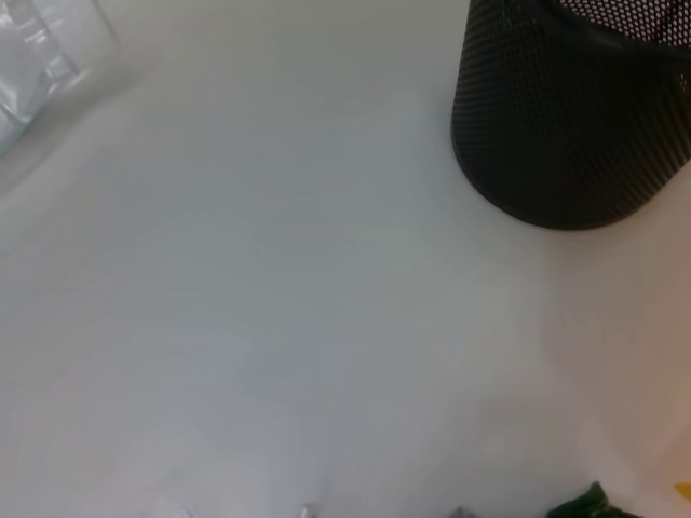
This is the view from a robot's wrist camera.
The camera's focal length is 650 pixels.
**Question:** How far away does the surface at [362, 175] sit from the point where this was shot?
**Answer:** 23.9 centimetres

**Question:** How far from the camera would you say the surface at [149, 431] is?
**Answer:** 21.7 centimetres

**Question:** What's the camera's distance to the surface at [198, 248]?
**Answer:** 23.5 centimetres

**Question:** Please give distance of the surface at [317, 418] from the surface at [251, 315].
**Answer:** 4.2 centimetres

